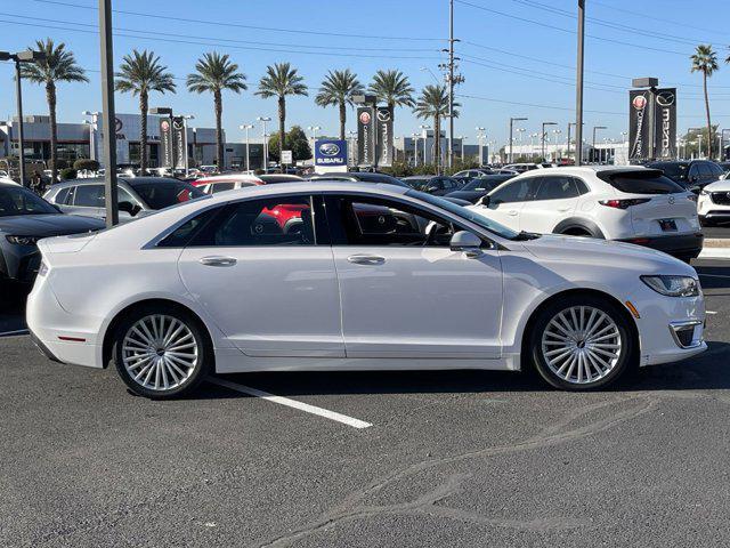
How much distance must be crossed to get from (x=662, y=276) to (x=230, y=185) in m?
12.4

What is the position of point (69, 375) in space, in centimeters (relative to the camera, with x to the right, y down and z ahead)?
(-255, 87, 718)

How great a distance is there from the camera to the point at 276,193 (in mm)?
6434

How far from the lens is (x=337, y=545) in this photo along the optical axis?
152 inches

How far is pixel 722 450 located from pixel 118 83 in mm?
53779

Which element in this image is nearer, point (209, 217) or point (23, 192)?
point (209, 217)

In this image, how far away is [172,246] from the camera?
6293mm

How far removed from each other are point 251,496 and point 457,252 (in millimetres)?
2494

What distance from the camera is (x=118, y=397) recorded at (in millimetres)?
6434

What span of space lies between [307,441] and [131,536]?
1.56 meters

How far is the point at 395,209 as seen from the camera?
638cm

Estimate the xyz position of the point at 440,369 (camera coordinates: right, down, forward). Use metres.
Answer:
(0.57, 0.72, 6.26)

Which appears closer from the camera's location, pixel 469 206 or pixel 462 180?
pixel 469 206

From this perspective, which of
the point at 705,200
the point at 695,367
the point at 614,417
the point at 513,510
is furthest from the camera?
the point at 705,200

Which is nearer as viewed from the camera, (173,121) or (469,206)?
(469,206)

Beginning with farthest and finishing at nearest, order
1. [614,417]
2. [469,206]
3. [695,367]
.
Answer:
1. [469,206]
2. [695,367]
3. [614,417]

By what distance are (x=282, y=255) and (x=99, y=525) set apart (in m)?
2.57

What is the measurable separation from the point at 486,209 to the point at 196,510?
9.26 m

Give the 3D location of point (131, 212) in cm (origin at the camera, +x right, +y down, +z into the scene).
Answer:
(-391, -102, 1395)

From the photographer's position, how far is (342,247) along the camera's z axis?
621 cm

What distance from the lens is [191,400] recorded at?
633 centimetres

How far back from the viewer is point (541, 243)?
20.9ft

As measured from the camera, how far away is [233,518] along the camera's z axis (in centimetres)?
418
